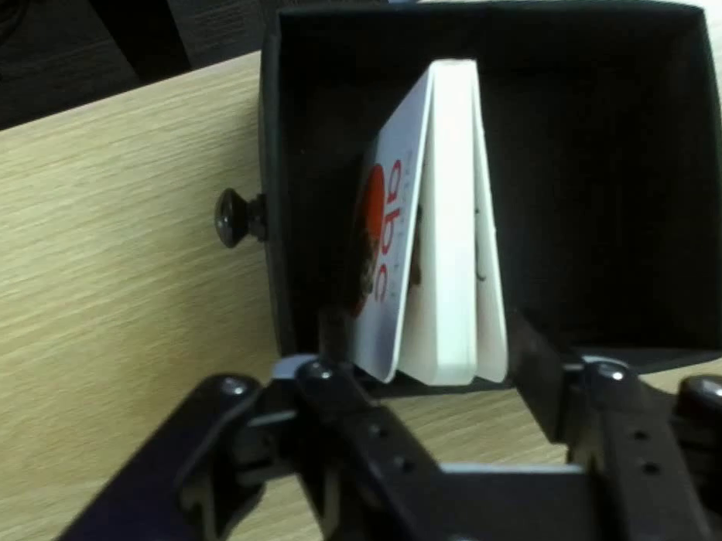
direct distance the book at (453,224)–the knob at (230,217) (cm):
9.8
the book at (453,224) depth from viewpoint (cm):
15.7
distance from point (37,354) to point (130,519) (cm):
19.8
the knob at (230,217) depth (cm):
21.9
point (37,354) observed depth (cm):
24.5
point (344,502) camera distance (cm):
10.1
point (63,136) distance from lens (cm):
24.9
camera range to point (130,519) (cm):
8.0
